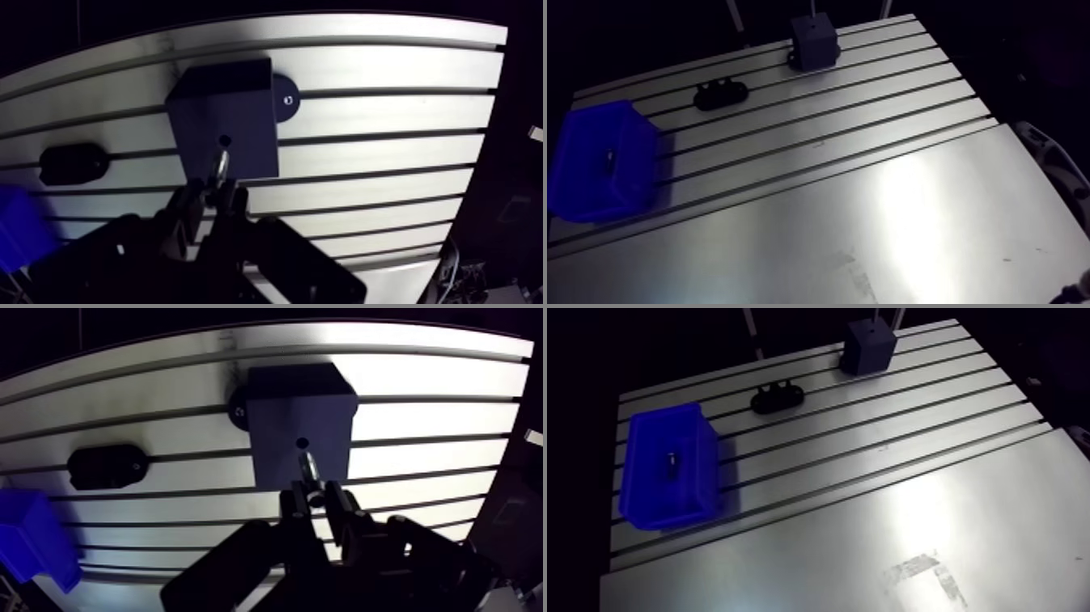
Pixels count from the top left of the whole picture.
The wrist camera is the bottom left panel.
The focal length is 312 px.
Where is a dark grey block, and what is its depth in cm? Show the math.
Pixel: (299, 405)
Opposite edges: (249, 429), (350, 423)
Span in pixels = √((350 − 249)² + (429 − 423)²) = 101 px
Physical span ≈ 7.2 cm
Distance = focal length × physical span / span in pixels = 312 × 7.2 / 101 = 22.2 cm
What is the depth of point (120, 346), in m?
0.245
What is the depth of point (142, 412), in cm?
28.3
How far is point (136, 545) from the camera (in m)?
0.405
